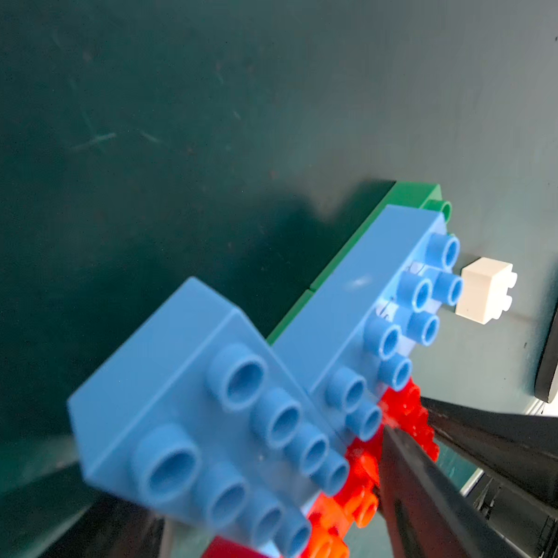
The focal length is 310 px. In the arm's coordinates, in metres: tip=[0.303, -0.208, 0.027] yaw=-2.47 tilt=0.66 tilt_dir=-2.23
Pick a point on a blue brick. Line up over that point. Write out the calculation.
Blue brick: pixel (347, 342)
Going straight down, the gripper lands at: (248, 408)
Offset right in the image ≈ 0.008 m
Offset up in the image ≈ 0.040 m
Image right, in the arm's axes = (cos(yaw), sin(yaw)) = (cos(-2.47), sin(-2.47)) = (-0.783, -0.622)
Image up, in the arm's axes = (-sin(yaw), cos(yaw)) = (0.622, -0.783)
Move = offset right × image right + offset up × image up = 0.008 × (-0.783, -0.622) + 0.040 × (0.622, -0.783) = (0.019, -0.036) m
Target = tip + move = (0.303, -0.208) + (0.019, -0.036) = (0.322, -0.244) m
Length of the move = √(0.019² + (-0.036)²) = 0.041 m
Lined up already (within 0.02 m)? 0.041 ≥ 0.02, so no
